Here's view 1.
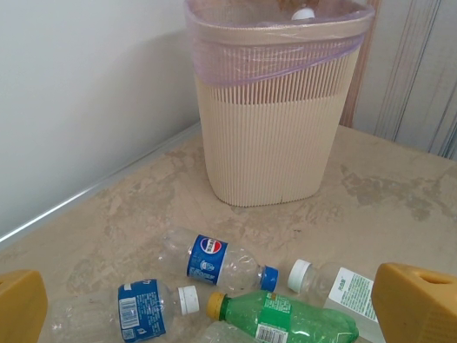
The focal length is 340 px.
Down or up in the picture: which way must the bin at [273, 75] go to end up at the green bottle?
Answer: down
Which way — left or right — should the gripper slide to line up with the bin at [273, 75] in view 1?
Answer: right
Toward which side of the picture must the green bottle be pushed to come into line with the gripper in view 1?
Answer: left
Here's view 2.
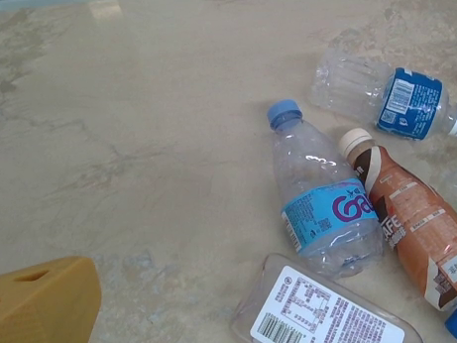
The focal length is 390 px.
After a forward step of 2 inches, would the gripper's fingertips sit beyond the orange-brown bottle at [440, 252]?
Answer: no
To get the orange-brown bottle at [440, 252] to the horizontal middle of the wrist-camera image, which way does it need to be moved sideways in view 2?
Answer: left
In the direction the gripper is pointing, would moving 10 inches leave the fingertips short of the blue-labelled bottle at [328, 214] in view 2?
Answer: no
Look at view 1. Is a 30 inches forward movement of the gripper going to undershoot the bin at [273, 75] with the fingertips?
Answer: no
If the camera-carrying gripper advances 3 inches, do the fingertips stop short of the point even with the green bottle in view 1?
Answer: yes
